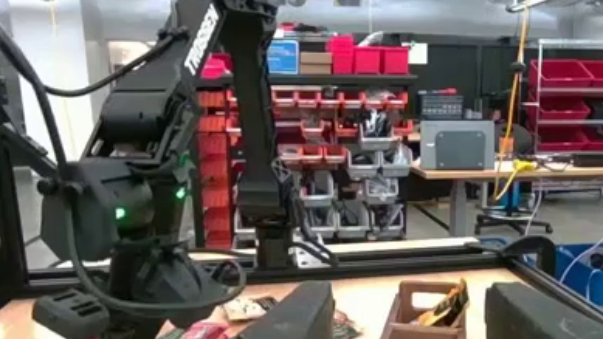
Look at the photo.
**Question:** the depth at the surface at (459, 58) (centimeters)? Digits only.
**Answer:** 459.2

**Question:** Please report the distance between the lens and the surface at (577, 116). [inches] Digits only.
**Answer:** 165.1

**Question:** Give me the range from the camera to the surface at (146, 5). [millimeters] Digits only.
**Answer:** 5040

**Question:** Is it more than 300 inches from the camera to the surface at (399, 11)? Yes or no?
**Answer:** no

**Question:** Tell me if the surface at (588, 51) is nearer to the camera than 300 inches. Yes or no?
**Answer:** yes

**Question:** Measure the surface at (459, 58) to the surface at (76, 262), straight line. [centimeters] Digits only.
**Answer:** 463.6

